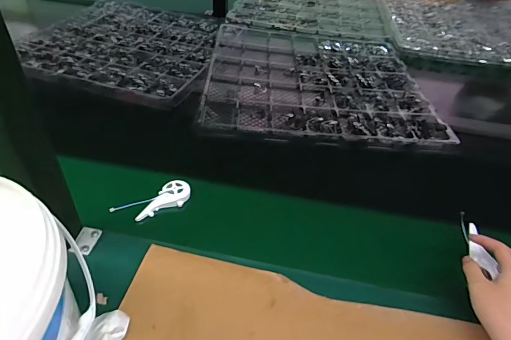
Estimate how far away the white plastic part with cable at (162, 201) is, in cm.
57.2
